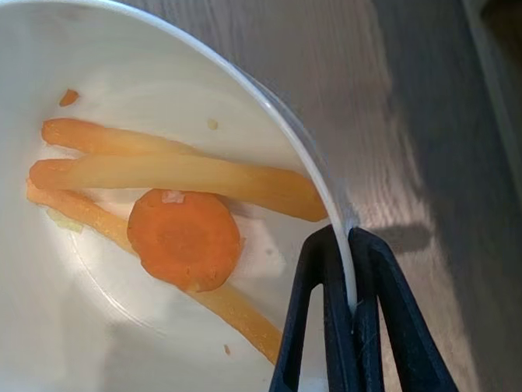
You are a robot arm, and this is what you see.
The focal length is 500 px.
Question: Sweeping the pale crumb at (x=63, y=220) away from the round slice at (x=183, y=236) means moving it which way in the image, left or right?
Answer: left

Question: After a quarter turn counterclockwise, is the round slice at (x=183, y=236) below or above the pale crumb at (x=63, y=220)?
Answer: above

